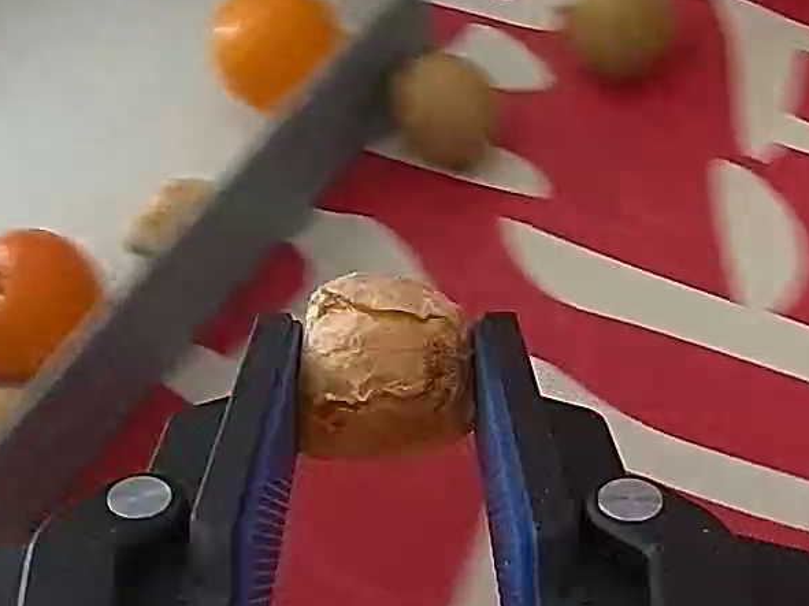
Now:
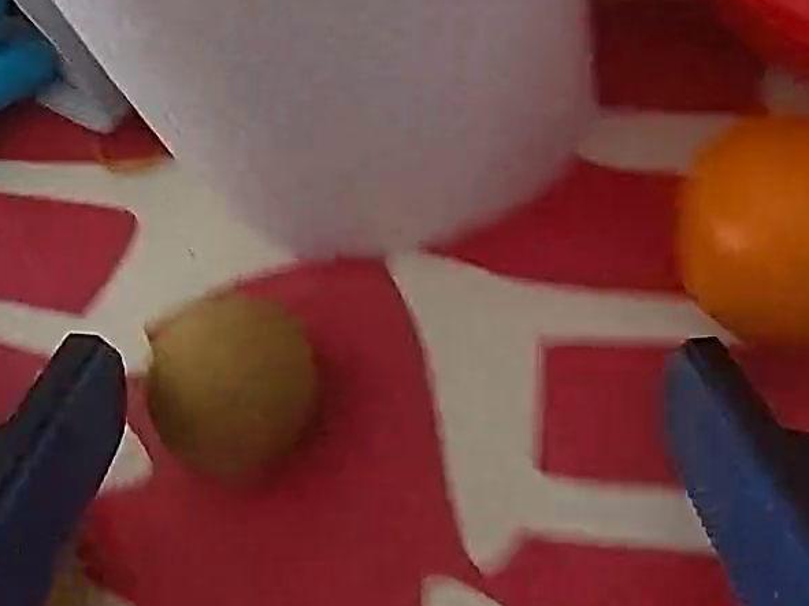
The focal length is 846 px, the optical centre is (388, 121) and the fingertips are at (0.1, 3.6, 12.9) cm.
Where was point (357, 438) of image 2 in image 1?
[684, 79]
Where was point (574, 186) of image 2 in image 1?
out of view
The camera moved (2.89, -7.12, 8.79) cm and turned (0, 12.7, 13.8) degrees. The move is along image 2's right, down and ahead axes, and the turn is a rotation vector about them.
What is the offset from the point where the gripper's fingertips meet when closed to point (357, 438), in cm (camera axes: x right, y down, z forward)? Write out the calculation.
Match in image 1: (684, 79)
Lens distortion: small
Without the rotation = (684, 79) rotated by (0, -12.7, -13.8) degrees = (470, 37)
Shift in y = 37 - 438 = -401 px
Pixels from centre = 37 - 121 = -84 px
Depth = (focal length * move down - pixels from centre * move ahead) / shift = (846 * (-7.12) - (-84) * 8.79) / (-401) = (-6023.52 - (-738.36)) / (-401) = -5285.16 / (-401) = 13.2 cm
Right of the camera: about -0.5 cm
Down from the camera: about 5.2 cm
From the fingertips = (right, down, depth) - fingertips = (-0.5, 5.2, 13.2) - (0.1, 3.6, 12.9) = (-0.6, 1.6, 0.3) cm
Is that point where the fingertips would close? maybe
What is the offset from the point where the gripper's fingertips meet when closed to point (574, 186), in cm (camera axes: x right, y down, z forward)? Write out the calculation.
Match in image 1: out of view, so can't triangulate
Depth by eye: about 14.0 cm
Right of the camera = (x - centre x) * depth / focal length = (574 - 388) * 14.0 / 846 = 3.1 cm
Down from the camera = (y - centre y) * depth / focal length = (186 - 121) * 14.0 / 846 = 1.1 cm
From the fingertips = (right, down, depth) - fingertips = (3.1, 1.1, 14.0) - (0.1, 3.6, 12.9) = (3.0, -2.5, 1.1) cm
Is that point where the fingertips would close? no
